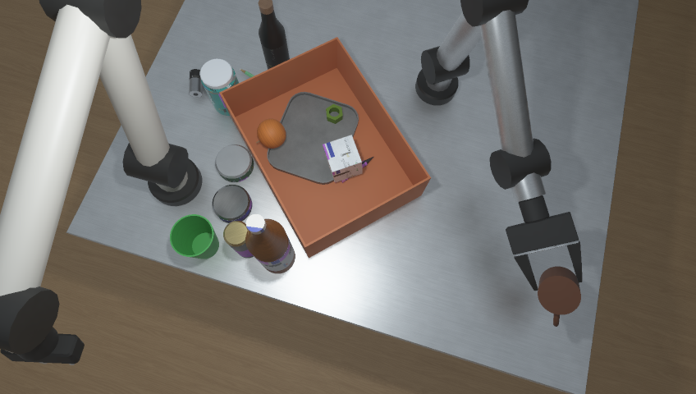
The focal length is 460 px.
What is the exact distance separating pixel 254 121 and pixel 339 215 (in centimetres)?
31.8

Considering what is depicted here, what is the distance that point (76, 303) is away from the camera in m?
1.68

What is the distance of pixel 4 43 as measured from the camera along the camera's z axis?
200.4 centimetres

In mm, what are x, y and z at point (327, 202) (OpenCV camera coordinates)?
(-47, 12, 1070)

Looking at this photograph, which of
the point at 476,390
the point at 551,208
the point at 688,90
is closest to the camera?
the point at 551,208

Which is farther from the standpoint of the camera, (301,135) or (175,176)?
(301,135)

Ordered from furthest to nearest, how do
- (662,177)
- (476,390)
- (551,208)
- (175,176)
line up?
1. (662,177)
2. (476,390)
3. (551,208)
4. (175,176)

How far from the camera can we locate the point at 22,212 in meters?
0.60

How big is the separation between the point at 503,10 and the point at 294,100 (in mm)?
550

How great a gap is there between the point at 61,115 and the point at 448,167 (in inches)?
31.22

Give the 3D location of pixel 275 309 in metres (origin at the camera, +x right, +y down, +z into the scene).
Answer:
(-0.265, 0.409, 1.685)

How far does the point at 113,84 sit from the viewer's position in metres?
0.74

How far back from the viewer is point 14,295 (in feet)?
1.97

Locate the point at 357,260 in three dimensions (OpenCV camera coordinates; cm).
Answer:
(2.1, 14.2, 103.3)

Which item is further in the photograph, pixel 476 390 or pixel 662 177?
pixel 662 177

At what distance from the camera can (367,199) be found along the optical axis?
107.4 cm

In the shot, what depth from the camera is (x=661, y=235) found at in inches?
70.76

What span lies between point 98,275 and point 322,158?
1.13m

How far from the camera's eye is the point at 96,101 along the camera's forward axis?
6.326 ft

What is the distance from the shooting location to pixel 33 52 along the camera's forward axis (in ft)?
6.54

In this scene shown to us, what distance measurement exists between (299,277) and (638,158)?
1607 mm

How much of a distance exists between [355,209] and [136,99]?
1.675 feet

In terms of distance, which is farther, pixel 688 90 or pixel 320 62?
pixel 688 90
